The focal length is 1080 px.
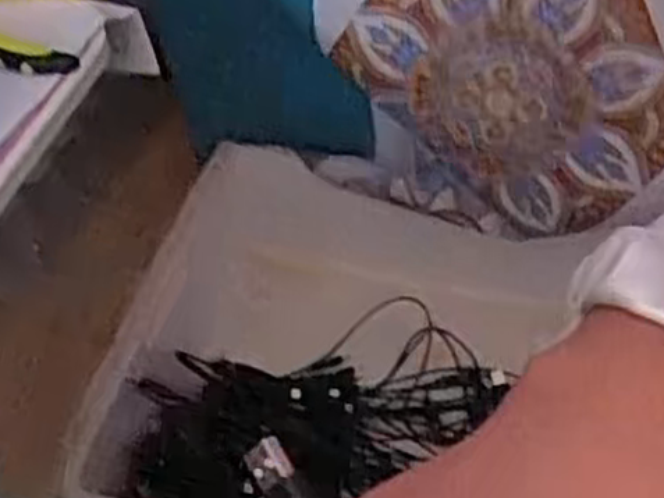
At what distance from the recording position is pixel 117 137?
3.256 ft

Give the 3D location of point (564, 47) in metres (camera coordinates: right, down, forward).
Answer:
(0.182, -0.157, 0.830)

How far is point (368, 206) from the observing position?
3.338ft

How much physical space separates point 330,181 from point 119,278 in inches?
9.29

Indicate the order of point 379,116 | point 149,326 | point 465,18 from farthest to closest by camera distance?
point 149,326, point 379,116, point 465,18

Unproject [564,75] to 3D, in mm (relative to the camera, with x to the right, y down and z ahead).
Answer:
(185, -138, 844)

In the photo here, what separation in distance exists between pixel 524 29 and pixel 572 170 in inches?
5.08

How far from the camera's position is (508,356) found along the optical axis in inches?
46.57

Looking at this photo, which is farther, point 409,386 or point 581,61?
point 409,386

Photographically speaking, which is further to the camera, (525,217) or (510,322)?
(510,322)

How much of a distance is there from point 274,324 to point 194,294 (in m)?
0.09

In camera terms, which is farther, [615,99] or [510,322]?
[510,322]

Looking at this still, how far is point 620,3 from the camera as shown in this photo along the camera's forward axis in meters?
0.80

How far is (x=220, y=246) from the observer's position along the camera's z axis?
106.3 centimetres

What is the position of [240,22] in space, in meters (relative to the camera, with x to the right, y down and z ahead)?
(-0.082, -0.204, 0.967)

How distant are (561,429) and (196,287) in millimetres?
834

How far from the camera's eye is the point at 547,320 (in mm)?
1164

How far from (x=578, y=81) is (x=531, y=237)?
0.609 feet

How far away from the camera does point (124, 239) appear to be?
3.464ft

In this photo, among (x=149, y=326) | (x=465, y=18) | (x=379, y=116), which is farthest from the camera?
(x=149, y=326)

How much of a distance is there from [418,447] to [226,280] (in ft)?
0.88

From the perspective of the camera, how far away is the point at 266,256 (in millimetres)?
1074

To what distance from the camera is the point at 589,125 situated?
86.2cm
